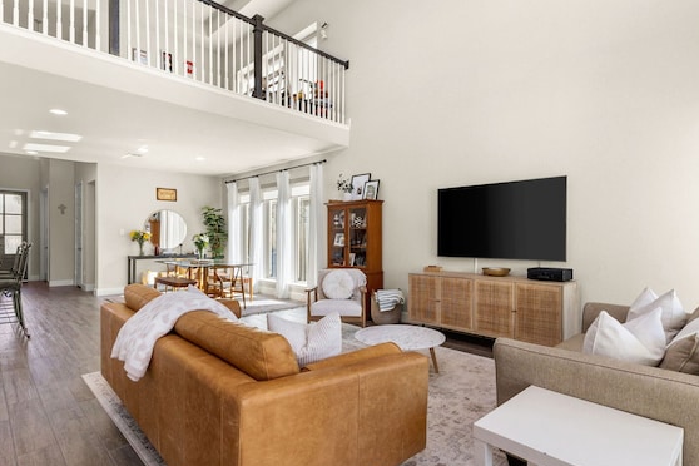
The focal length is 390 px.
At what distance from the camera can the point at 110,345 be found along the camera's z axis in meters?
2.73

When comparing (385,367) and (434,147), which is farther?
(434,147)

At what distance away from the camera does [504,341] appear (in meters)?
1.89

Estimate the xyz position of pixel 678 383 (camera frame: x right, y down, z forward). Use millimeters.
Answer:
(1212, 555, 1397)

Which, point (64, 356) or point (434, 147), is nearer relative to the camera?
point (64, 356)

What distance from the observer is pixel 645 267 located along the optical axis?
10.9 feet

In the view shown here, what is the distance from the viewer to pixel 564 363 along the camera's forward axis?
1.67 metres

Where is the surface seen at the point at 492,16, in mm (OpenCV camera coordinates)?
(1656, -2492, 4386)

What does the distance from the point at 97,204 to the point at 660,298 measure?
28.5ft

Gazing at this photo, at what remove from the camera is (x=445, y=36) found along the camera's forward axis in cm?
487

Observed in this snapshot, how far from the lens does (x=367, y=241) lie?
219 inches

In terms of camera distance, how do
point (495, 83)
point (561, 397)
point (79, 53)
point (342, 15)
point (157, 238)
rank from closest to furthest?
point (561, 397), point (79, 53), point (495, 83), point (342, 15), point (157, 238)

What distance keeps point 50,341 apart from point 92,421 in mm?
2408

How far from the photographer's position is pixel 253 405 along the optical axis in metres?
1.28

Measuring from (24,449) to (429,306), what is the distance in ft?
11.8

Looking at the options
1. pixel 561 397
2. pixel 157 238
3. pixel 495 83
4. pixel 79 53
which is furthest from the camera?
pixel 157 238

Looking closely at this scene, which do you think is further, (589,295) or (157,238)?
(157,238)

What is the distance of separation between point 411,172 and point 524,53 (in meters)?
1.92

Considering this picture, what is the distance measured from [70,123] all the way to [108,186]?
3173 mm

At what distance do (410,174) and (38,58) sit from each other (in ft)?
13.1

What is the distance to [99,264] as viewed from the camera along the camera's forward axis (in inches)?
304

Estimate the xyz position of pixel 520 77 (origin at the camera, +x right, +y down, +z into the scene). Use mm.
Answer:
(1871, -1706, 4158)

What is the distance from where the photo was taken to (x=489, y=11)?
4.42m
